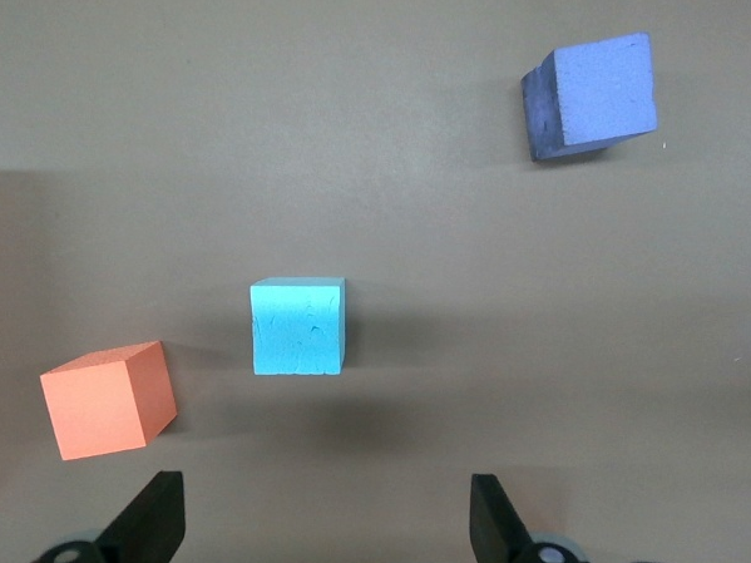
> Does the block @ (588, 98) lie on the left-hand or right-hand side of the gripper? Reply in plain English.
The lateral correction needed for the block @ (588, 98) is to the right.
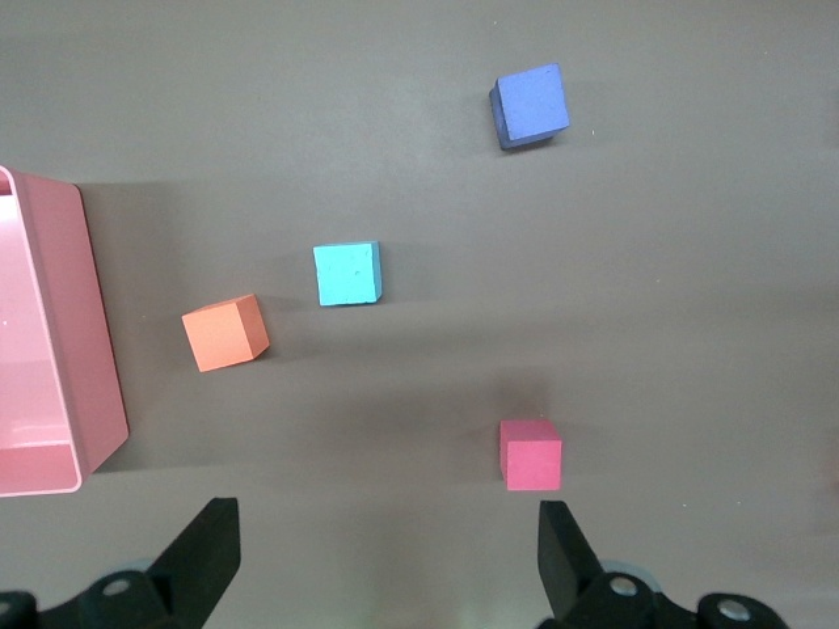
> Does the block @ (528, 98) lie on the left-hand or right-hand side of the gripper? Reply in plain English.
The lateral correction needed for the block @ (528, 98) is to the right.
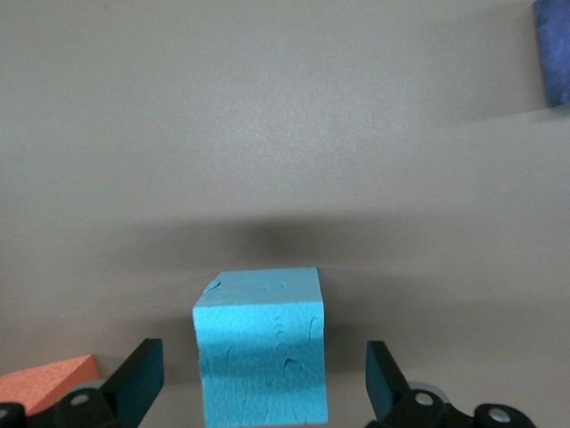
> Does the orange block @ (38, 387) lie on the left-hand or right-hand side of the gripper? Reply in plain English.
The lateral correction needed for the orange block @ (38, 387) is to the left.
